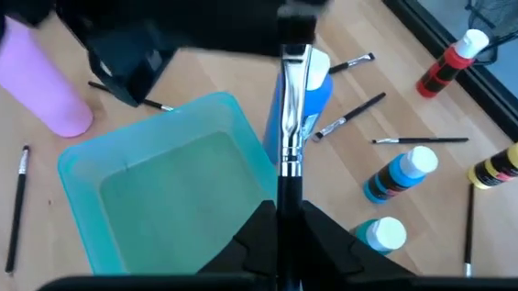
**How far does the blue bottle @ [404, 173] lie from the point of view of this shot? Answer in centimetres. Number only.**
29.3

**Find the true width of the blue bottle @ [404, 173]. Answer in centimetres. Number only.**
3.3

